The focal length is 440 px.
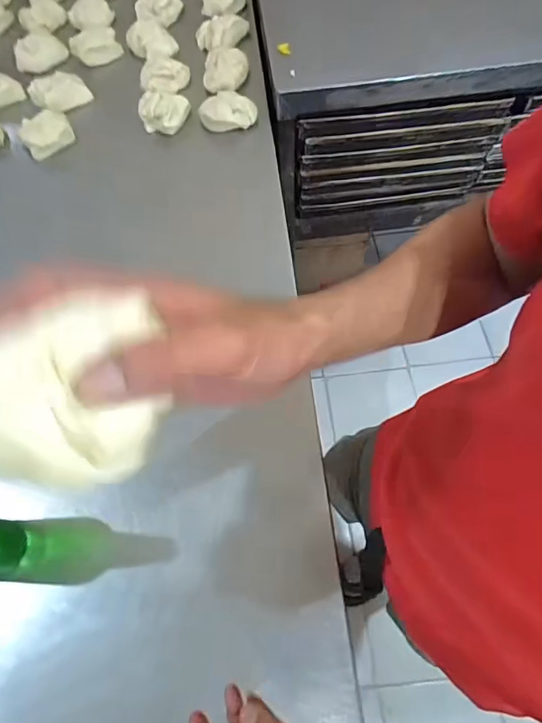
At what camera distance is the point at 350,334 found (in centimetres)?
28.0

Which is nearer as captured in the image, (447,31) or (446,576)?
(446,576)

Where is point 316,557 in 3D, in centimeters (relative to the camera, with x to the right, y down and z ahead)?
(5.7, 24.9, 55.6)

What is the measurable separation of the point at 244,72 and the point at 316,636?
983mm

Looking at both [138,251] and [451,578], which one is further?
[138,251]

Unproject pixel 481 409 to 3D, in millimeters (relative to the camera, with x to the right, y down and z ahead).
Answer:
(143, 32, 297)

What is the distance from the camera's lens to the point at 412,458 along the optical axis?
39.9 centimetres

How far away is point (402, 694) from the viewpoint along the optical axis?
3.665ft

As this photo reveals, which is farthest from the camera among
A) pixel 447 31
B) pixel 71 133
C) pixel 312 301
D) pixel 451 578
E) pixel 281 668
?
pixel 447 31

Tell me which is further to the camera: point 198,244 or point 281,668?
point 198,244

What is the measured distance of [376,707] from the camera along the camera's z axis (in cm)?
108.6

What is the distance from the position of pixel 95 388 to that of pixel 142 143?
0.929m

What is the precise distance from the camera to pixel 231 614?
516mm

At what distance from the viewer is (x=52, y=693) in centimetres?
48.9

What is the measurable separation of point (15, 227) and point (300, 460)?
33.02 inches

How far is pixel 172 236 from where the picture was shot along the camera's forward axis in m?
1.102

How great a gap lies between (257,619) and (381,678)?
87.2 cm

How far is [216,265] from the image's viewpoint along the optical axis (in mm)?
1183

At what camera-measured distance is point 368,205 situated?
3.497 feet

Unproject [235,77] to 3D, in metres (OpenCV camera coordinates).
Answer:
(-0.071, -0.566, 0.874)

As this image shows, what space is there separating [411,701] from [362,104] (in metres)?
1.382

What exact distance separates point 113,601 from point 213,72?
90.4 cm

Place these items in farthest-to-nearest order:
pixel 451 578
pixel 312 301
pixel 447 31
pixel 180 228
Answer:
pixel 447 31 > pixel 180 228 > pixel 451 578 > pixel 312 301
